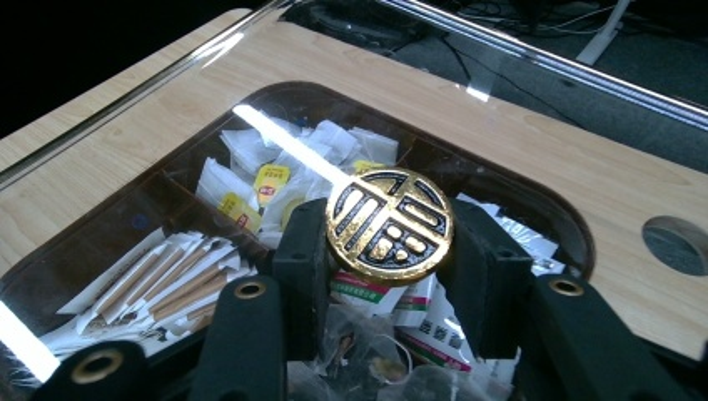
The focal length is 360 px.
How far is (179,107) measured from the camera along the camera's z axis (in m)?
0.37

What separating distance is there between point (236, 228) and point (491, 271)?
0.598 feet

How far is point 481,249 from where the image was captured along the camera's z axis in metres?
0.07

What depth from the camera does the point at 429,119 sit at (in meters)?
0.35

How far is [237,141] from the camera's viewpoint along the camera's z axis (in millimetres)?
268

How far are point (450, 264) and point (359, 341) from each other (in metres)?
0.10

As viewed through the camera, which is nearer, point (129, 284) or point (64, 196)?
point (129, 284)

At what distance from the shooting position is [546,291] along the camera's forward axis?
0.215 ft

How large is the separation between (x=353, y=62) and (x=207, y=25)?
211mm

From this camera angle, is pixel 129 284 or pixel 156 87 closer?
pixel 129 284

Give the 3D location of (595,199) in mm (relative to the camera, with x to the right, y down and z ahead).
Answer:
(195, 0, 291)

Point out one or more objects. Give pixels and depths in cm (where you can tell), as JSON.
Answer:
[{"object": "clear lid", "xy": [276, 137]}, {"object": "round gold knob", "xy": [389, 224], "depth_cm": 9.3}]

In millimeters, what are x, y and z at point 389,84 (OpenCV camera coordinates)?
(39, -124, 387)

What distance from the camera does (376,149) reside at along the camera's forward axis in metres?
0.27

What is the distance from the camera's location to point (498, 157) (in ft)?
1.05

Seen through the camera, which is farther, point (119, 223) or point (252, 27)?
point (252, 27)

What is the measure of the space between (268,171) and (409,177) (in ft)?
0.57

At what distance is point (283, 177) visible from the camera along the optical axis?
24.6 centimetres
